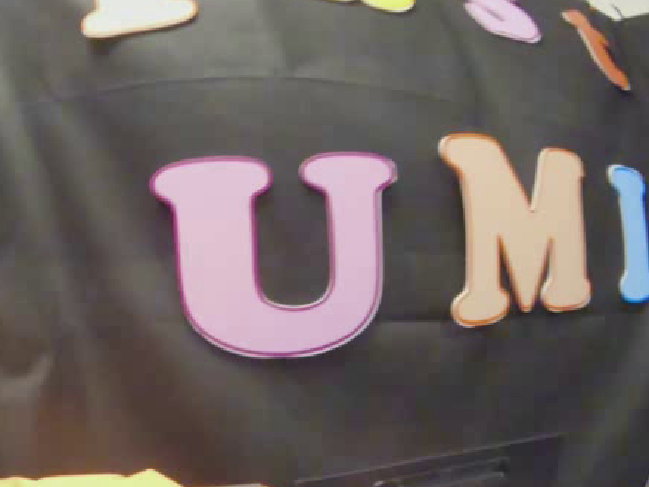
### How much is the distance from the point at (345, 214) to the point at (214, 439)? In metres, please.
0.395 m

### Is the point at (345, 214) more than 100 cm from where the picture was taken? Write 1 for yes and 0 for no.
0

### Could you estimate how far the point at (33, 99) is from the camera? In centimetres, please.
56.1 cm

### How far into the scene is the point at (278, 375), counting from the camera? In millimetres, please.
630 mm

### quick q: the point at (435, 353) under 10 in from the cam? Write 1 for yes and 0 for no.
0

